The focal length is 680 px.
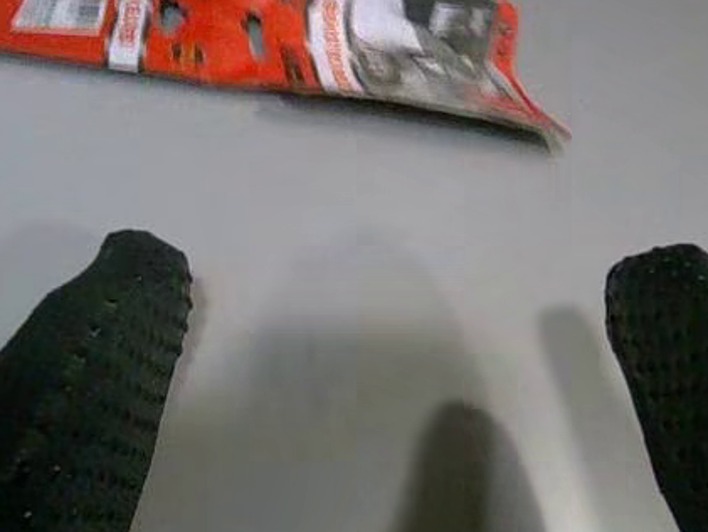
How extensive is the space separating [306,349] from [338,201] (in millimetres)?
37

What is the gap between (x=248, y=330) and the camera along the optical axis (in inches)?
4.48

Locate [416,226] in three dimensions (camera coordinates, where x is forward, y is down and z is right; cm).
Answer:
(14.0, -0.8, 1.2)

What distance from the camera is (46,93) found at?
0.14m

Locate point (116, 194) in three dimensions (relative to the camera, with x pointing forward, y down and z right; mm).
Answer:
(125, -13, -44)

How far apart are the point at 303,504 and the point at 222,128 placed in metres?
0.08

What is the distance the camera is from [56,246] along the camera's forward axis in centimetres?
11.3

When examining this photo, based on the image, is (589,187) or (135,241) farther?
(589,187)

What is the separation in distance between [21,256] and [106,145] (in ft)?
0.10

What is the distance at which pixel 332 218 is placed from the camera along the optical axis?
0.14 m

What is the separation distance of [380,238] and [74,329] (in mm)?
74

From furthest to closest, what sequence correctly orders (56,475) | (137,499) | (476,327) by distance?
(476,327), (137,499), (56,475)

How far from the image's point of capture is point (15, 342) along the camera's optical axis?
0.235 ft

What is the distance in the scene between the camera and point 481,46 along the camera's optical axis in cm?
18.1

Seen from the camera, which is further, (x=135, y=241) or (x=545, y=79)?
(x=545, y=79)

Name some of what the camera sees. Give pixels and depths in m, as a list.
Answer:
- red wrapper (239,32): 0.157 m

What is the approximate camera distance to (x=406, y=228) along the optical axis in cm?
13.9

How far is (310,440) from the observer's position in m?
0.10
